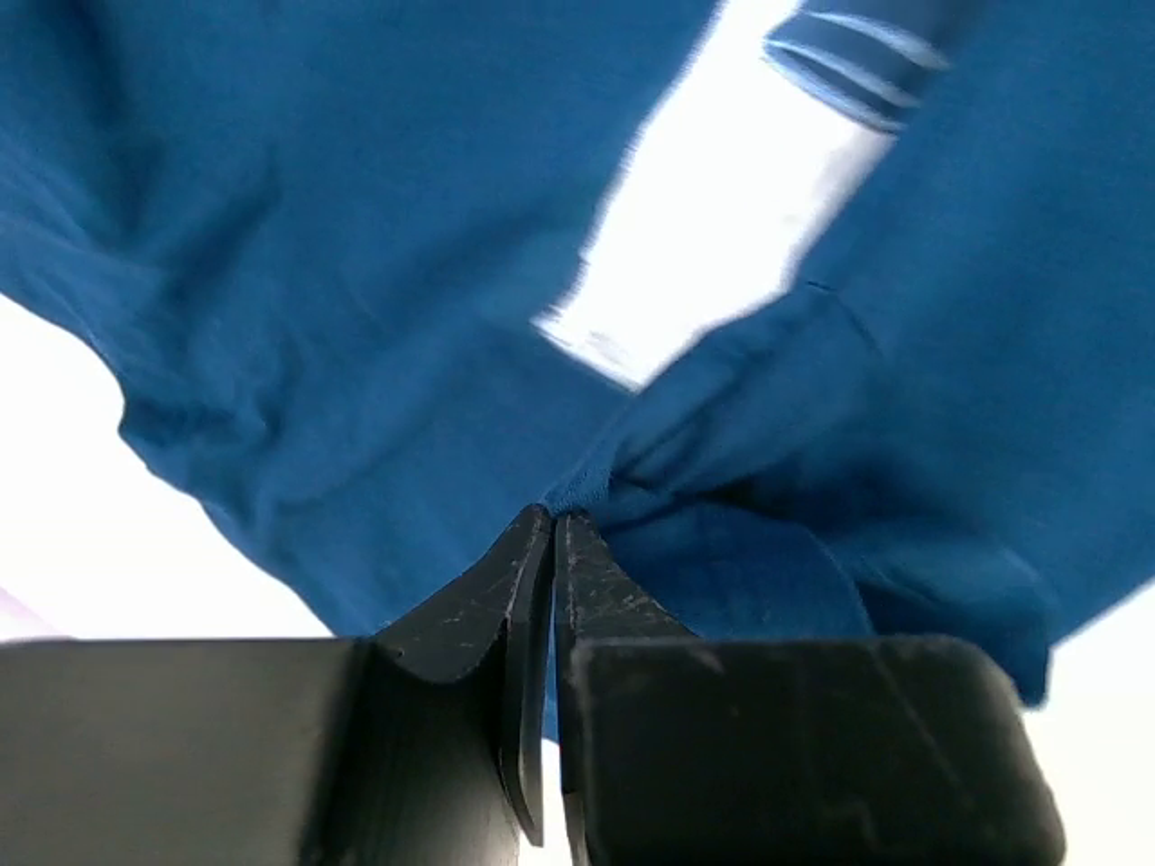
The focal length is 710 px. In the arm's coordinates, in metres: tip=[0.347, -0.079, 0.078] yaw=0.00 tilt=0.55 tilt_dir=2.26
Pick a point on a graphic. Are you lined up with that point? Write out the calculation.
Graphic: at (722, 199)
Where the gripper would land: (622, 431)
Gap right in the image ≈ 0.019 m
Gap up in the image ≈ 0.058 m
Image right, in the arm's axes = (cos(yaw), sin(yaw)) = (cos(0.00), sin(0.00)) = (1.000, 0.000)
Image up, in the arm's axes = (-sin(yaw), cos(yaw)) = (0.000, 1.000)
Move = gap right × image right + gap up × image up = 0.019 × (1.000, 0.000) + 0.058 × (0.000, 1.000) = (0.019, 0.058) m
Target = tip + move = (0.347, -0.079) + (0.019, 0.058) = (0.366, -0.021) m
Distance to move = √(0.019² + 0.058²) = 0.061 m
Lined up (within 0.02 m)? 0.061 ≥ 0.02, so no
